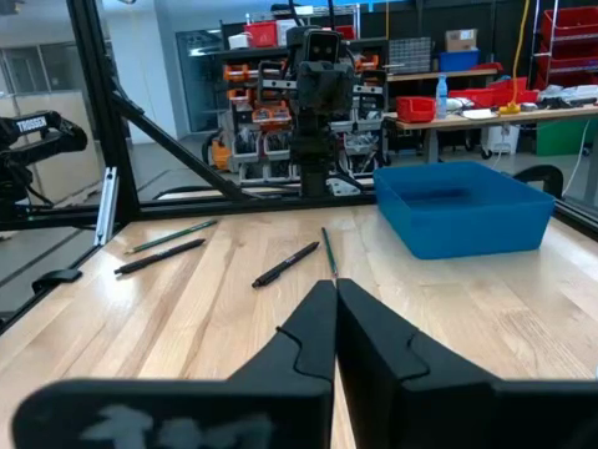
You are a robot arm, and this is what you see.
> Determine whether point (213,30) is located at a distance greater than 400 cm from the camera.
yes
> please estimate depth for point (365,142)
240.2 cm
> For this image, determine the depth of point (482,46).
391.5 cm
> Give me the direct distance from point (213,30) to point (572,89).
389.8 cm
